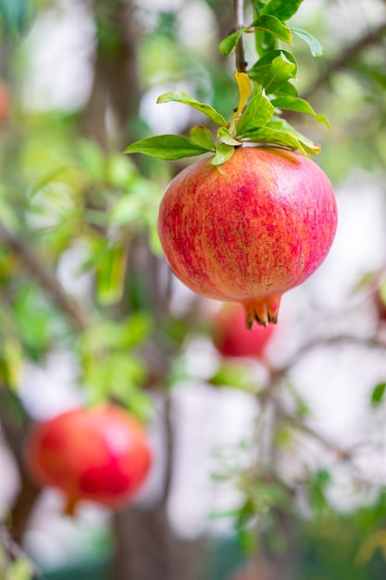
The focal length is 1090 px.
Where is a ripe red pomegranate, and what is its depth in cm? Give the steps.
Location: (249, 227)
Edge pixels: (166, 257), (332, 195)
Span in the image = √((332 - 166)² + (257 - 195)²) = 177 px
Real span ≈ 8.5 cm
Depth = focal length · real span / span in the image = 1090 · 8.5 / 177 = 52.3 cm
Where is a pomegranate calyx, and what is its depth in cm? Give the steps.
Location: (262, 310)
Edge pixels: (245, 319), (280, 299)
Span in the image = √((280 - 245)² + (319 - 299)²) = 40 px
Real span ≈ 2.1 cm
Depth = focal length · real span / span in the image = 1090 · 2.1 / 40 = 57.2 cm
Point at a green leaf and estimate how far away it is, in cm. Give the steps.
Location: (167, 147)
Edge pixels: (128, 146), (207, 149)
Span in the image = √((207 - 128)² + (149 - 146)²) = 79 px
Real span ≈ 4.1 cm
Depth = focal length · real span / span in the image = 1090 · 4.1 / 79 = 56.6 cm
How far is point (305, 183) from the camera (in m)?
0.528
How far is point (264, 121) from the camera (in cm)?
52.3
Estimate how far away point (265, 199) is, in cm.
51.7
